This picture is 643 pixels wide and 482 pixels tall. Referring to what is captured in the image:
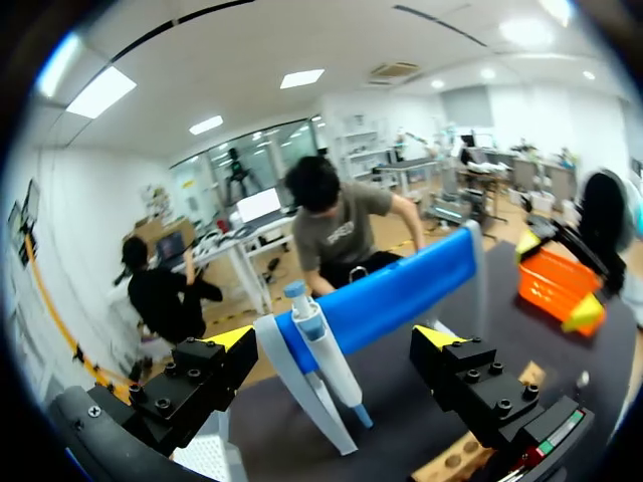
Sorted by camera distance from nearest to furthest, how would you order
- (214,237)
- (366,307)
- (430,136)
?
(366,307)
(214,237)
(430,136)

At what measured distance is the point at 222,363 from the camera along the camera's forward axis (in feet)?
0.22

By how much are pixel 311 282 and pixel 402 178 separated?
246.0cm

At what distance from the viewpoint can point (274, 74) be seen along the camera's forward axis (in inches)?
89.97

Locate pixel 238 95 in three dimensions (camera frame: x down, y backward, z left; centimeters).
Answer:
(-256.9, -259.0, 153.8)

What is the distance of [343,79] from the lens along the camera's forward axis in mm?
3101

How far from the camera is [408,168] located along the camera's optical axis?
9.051 feet

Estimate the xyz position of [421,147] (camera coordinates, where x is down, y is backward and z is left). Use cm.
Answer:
(-266.7, -467.2, -230.6)

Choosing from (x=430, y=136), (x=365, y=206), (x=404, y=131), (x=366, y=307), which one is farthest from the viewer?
(x=430, y=136)

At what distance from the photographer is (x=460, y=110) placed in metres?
4.00

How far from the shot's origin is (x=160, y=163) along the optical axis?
346.5 cm

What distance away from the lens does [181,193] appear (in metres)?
4.41

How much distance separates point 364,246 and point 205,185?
5.12 meters

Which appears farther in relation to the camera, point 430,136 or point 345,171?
point 430,136

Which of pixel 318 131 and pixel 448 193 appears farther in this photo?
pixel 318 131

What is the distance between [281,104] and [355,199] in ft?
14.05

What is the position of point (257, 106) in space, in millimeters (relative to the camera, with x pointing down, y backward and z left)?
(-2988, -3496, 1531)

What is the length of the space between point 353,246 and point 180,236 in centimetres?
153.2

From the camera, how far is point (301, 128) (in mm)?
4943

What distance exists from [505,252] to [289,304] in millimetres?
1753

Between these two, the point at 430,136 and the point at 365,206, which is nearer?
the point at 365,206

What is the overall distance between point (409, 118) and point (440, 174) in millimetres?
3087

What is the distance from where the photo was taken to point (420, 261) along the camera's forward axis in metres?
0.22
